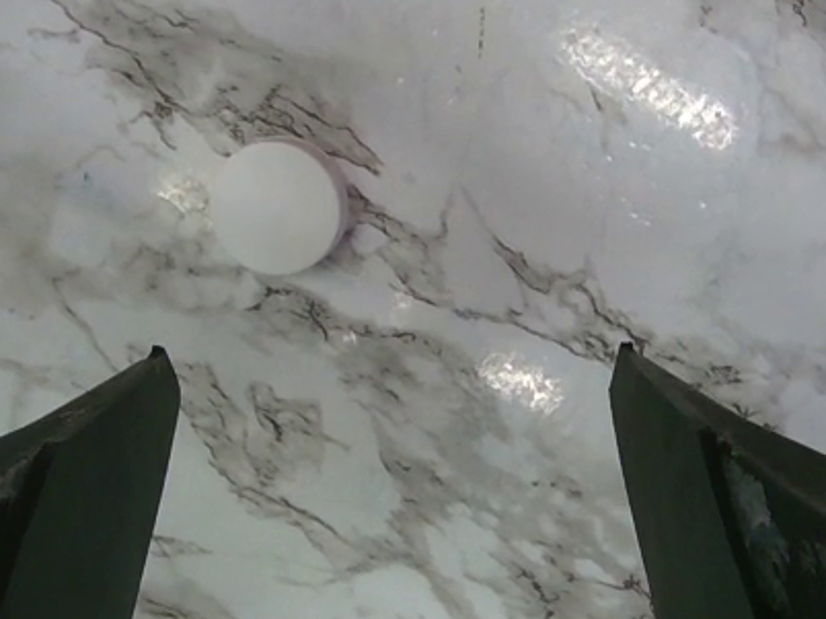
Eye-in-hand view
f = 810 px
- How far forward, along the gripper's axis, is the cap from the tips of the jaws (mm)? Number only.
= 82
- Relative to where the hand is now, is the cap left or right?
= left
